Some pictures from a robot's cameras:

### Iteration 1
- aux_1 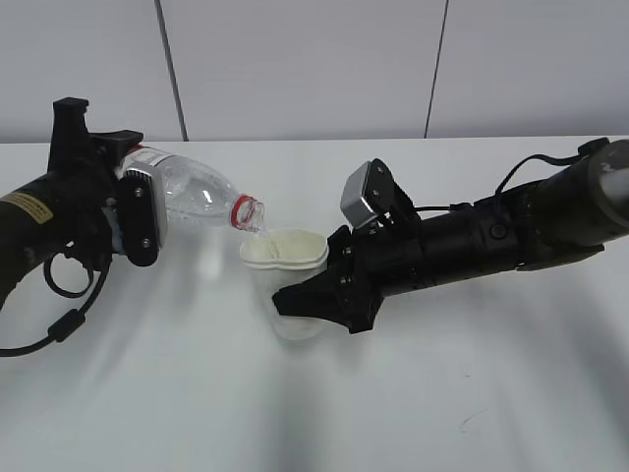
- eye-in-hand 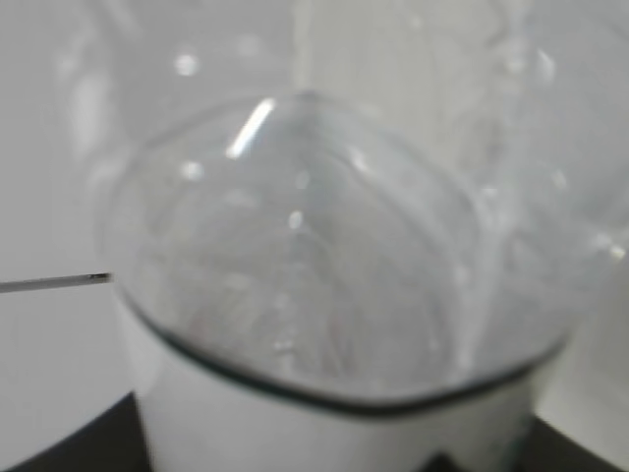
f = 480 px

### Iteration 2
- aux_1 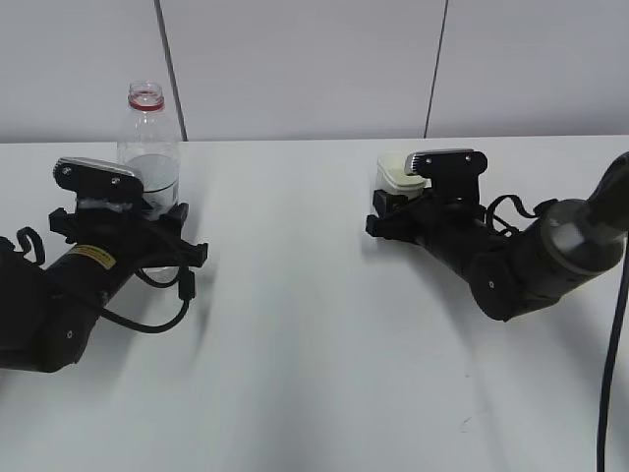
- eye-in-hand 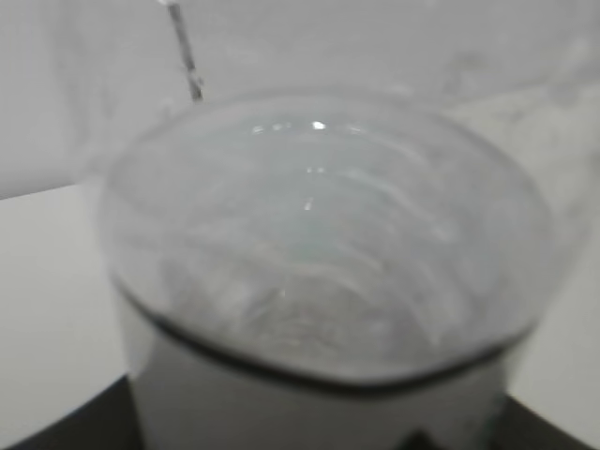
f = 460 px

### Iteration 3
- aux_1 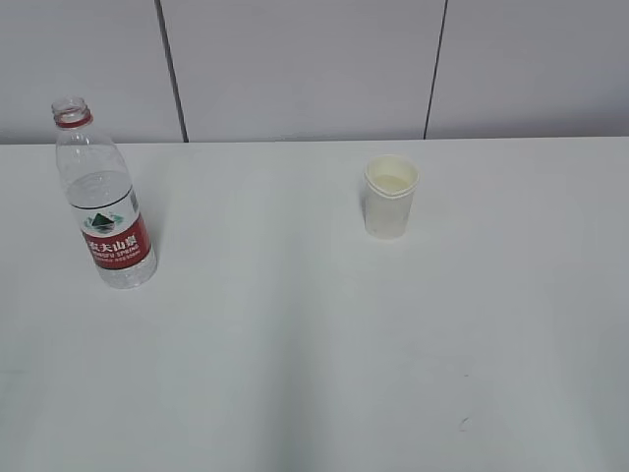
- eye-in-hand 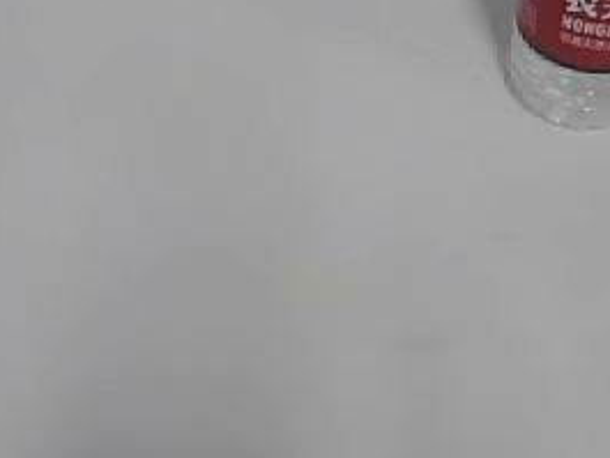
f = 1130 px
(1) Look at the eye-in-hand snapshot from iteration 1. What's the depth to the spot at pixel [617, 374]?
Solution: roughly 218 mm
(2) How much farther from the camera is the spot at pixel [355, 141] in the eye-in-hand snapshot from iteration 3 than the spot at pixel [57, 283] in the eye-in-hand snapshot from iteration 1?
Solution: 99 mm
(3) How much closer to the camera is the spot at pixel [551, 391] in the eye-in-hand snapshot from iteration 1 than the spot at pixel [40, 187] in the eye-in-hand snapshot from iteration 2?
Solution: 98 mm
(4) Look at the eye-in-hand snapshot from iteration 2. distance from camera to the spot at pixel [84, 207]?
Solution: roughly 323 mm
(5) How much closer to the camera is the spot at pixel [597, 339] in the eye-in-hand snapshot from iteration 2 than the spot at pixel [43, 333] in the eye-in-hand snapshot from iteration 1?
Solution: 176 mm
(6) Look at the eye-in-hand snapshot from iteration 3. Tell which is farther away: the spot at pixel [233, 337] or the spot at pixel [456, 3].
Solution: the spot at pixel [456, 3]
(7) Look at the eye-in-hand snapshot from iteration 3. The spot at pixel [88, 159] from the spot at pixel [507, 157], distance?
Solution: roughly 165 mm
